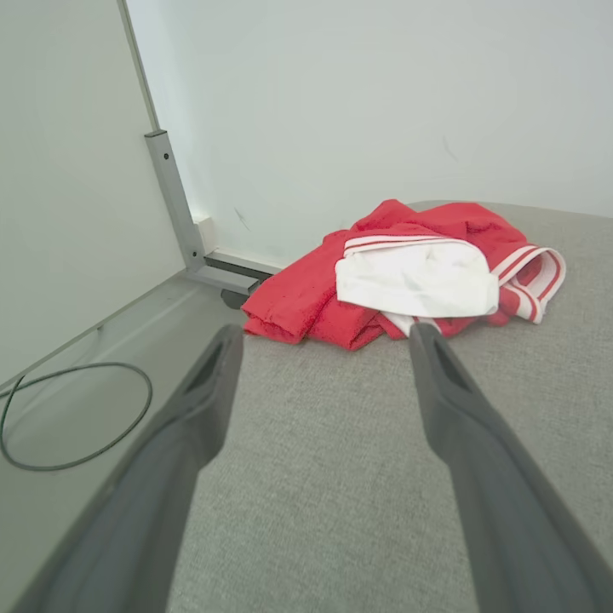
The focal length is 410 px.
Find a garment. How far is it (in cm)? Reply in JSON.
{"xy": [407, 262], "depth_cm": 28.4}
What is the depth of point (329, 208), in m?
0.777
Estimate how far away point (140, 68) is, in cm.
74.0
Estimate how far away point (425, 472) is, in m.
0.211
